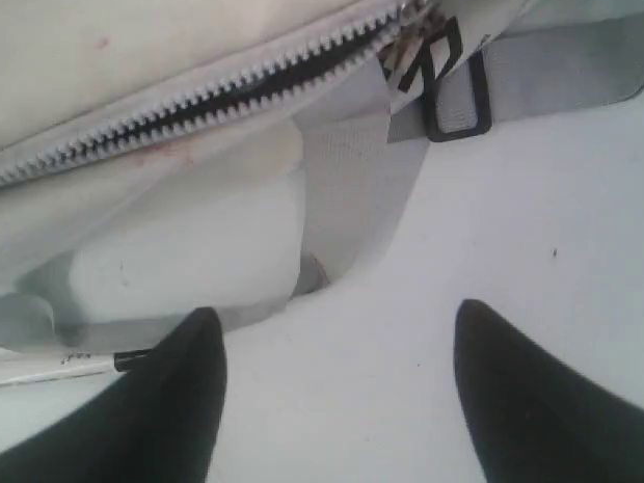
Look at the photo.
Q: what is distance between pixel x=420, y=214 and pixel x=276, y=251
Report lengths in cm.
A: 7.8 cm
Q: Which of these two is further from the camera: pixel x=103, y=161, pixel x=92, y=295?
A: Pixel x=92, y=295
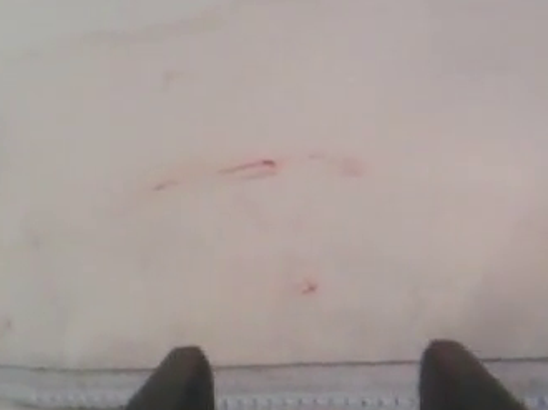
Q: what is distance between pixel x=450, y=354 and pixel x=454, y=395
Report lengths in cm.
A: 1.1 cm
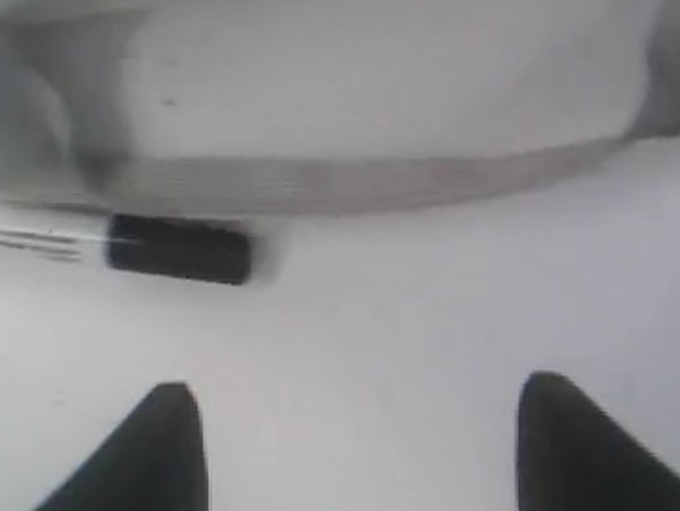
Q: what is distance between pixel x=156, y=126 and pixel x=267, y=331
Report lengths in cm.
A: 6.1 cm
